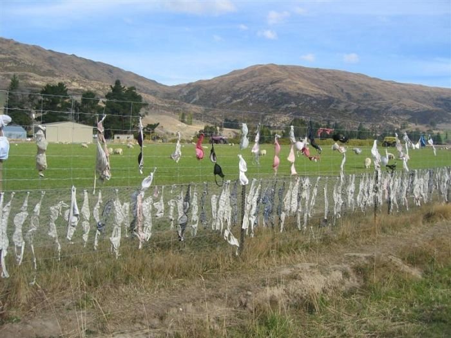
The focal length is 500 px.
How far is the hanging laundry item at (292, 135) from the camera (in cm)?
976.6
